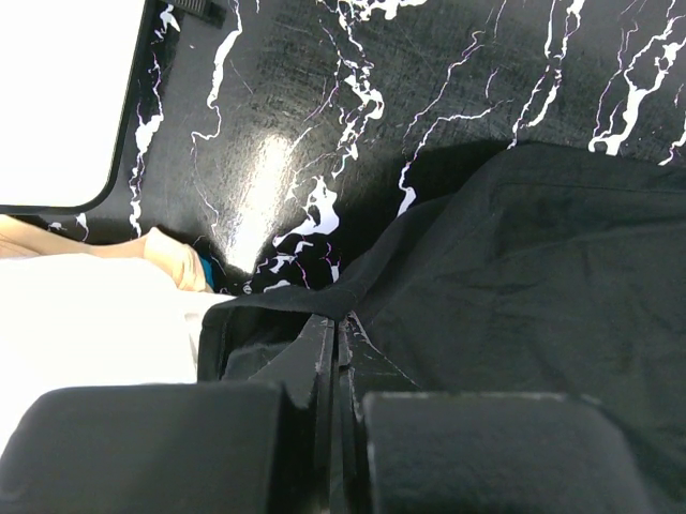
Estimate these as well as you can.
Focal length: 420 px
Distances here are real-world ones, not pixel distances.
**Question:** How far do you reckon the point at [253, 256] is from the point at [139, 281]?
**Answer:** 0.075 m

**Question:** depth of the point at [112, 260]
**Answer:** 0.258 m

**Question:** Find the distance between the point at [643, 281] and the camera.
**Answer:** 0.290 m

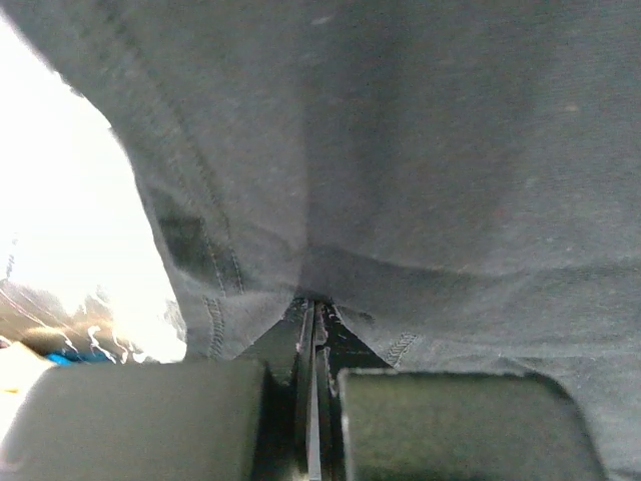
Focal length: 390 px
**Question:** How far do you reckon the point at [557, 327] is from the point at [219, 187]?
**Answer:** 0.132 m

**Question:** depth of the point at [219, 187]
**Answer:** 0.135 m

**Question:** Find the distance between the point at [557, 327] and the camera.
**Answer:** 0.143 m

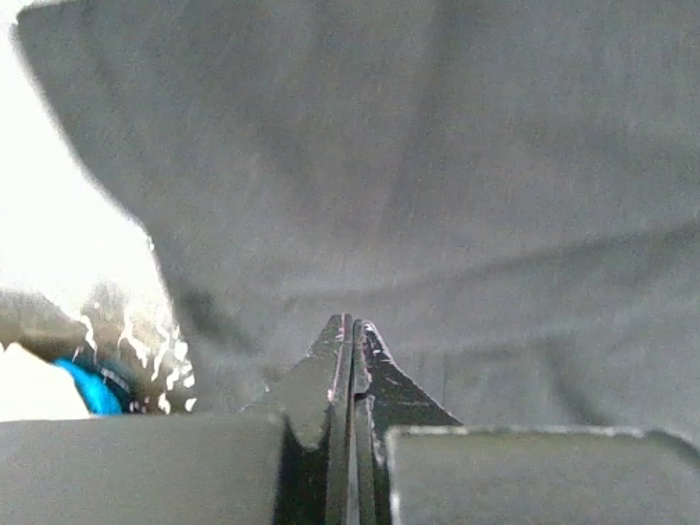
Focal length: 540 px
**Question:** How far do you reckon the point at [514, 92] is from the point at [414, 139]?
**Answer:** 0.034 m

**Question:** depth of the point at [102, 293]
**Answer:** 0.240 m

**Question:** Find the distance between the point at [414, 139] and the camera.
**Answer:** 0.177 m

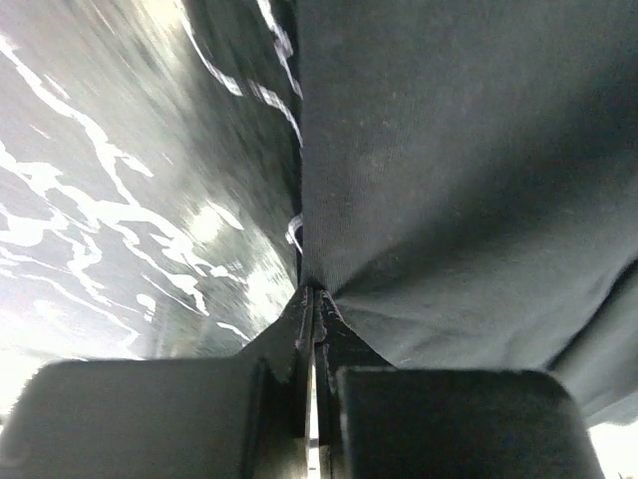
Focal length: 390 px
**Question:** How far do you reckon the point at [130, 168] is from the point at [252, 30]?
**Answer:** 0.047 m

**Question:** depth of the point at [252, 30]
**Answer:** 0.073 m

**Question:** Find the distance between the point at [6, 179] and the camera.
**Answer:** 0.096 m

